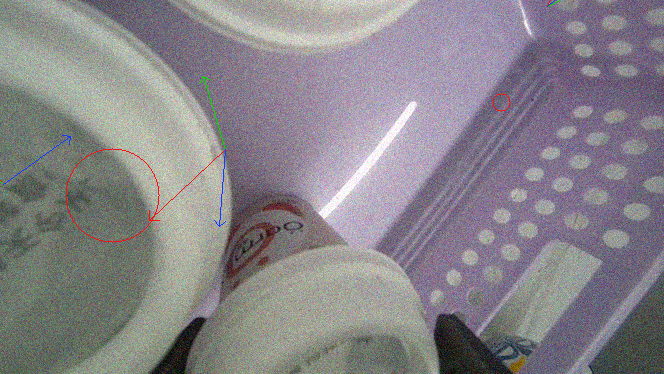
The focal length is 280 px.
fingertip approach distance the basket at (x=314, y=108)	6.2 centimetres.
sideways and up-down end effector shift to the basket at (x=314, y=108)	Left: 0.0 centimetres, then up: 5.2 centimetres.
